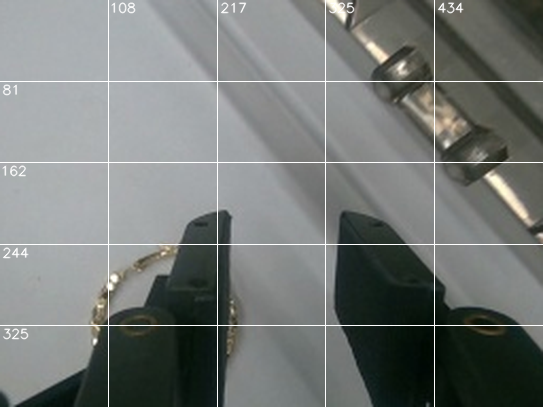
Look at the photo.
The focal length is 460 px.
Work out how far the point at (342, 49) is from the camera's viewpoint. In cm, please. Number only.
16.6
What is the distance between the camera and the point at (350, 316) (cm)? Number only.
8.8
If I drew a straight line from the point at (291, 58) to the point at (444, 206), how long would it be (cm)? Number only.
7.2
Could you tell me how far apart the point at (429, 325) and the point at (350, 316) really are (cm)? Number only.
1.8
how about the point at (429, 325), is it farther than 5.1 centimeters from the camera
Yes.
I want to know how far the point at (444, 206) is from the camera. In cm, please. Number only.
15.2
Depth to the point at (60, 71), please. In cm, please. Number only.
15.7
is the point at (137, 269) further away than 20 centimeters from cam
No.
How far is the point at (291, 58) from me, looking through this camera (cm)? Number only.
16.4
